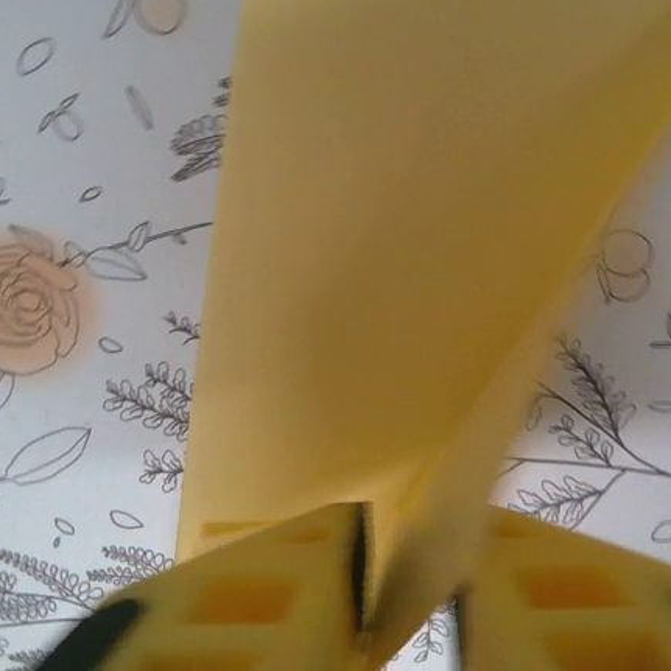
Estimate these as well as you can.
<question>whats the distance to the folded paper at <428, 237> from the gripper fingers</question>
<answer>It measures 2.0 inches.</answer>
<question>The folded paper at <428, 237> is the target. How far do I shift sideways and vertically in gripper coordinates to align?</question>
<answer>You'd move 0.2 inches to the right and 1.3 inches up.</answer>
